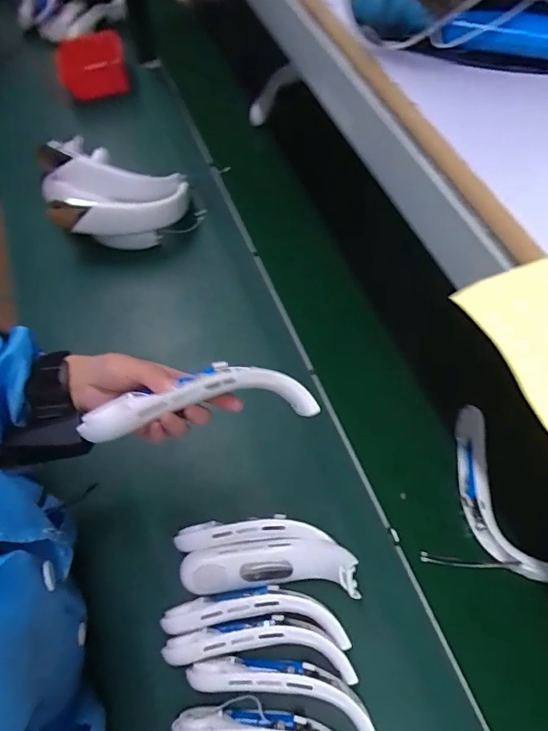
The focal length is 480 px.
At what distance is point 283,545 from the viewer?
54.8 cm

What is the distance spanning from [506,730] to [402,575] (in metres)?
0.176

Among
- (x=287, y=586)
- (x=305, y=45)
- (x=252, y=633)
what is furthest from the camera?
(x=287, y=586)

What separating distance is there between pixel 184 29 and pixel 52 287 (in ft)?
2.337

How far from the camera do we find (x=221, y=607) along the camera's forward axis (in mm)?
513

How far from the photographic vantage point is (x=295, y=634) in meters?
0.501

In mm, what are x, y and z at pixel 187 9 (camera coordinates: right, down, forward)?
(-195, -801, 1081)

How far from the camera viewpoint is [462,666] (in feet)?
1.741

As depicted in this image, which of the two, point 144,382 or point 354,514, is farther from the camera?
point 354,514

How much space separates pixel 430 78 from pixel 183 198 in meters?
0.599

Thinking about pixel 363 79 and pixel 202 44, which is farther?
pixel 202 44

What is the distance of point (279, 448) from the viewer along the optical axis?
0.639 m

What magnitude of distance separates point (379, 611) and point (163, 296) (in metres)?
0.559

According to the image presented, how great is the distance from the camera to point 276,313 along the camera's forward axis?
775mm

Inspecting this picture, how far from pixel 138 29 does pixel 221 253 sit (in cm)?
65.0

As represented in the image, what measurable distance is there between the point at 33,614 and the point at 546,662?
0.509 m

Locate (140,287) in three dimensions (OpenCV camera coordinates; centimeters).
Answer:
(-22.4, -13.2, 80.6)

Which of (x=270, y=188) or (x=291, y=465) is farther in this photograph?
(x=270, y=188)

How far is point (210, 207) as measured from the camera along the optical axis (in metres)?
0.861

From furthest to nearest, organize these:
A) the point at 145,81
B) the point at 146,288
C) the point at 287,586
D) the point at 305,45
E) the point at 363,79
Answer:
the point at 145,81 > the point at 146,288 > the point at 287,586 > the point at 305,45 > the point at 363,79

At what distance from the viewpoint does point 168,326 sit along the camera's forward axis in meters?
0.768

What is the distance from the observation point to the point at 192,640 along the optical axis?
0.500m

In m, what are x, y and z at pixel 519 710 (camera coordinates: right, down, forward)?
(0.260, 0.366, 0.508)
